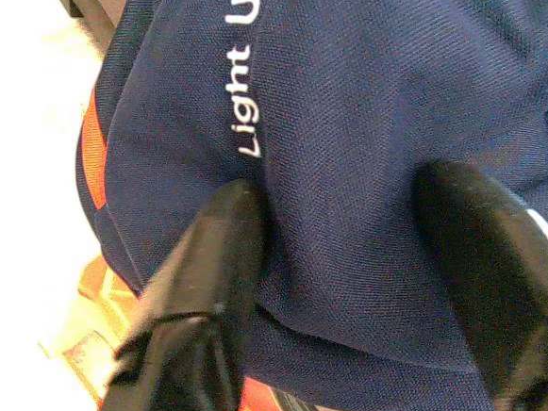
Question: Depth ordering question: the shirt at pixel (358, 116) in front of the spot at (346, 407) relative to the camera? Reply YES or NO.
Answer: YES.

